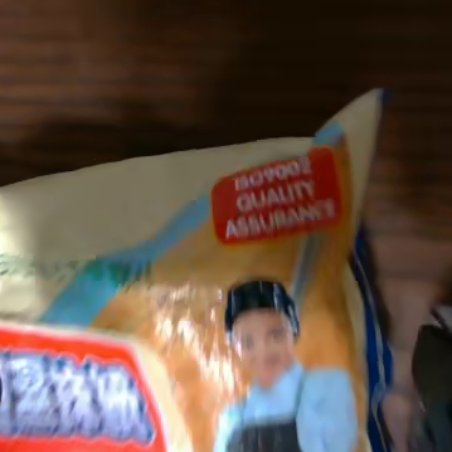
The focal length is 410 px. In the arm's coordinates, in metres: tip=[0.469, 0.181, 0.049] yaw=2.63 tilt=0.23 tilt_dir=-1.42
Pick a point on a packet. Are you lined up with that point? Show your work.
Packet: at (110, 288)
Going straight down, the gripper lands at: (194, 363)
Offset right in the picture ≈ -0.021 m
Offset up in the picture ≈ 0.018 m
Picture right, in the arm's axes = (cos(yaw), sin(yaw)) = (cos(2.63), sin(2.63)) = (-0.872, 0.490)
Picture up, in the arm's axes = (-sin(yaw), cos(yaw)) = (-0.490, -0.872)
Move = offset right × picture right + offset up × picture up = -0.021 × (-0.872, 0.490) + 0.018 × (-0.490, -0.872) = (0.009, -0.026) m
New position = tip + move = (0.469, 0.181) + (0.009, -0.026) = (0.478, 0.155) m
Length of the move = √(0.009² + (-0.026)²) = 0.028 m
Lined up (within 0.02 m)? 0.028 ≥ 0.02, so no
